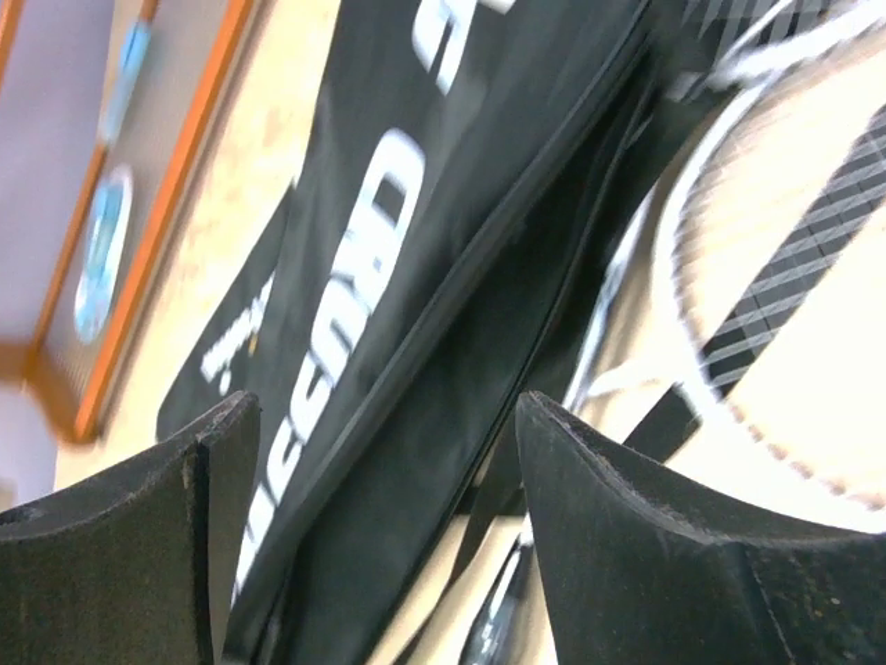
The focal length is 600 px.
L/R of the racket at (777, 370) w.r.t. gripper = right
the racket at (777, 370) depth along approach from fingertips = 0.053 metres
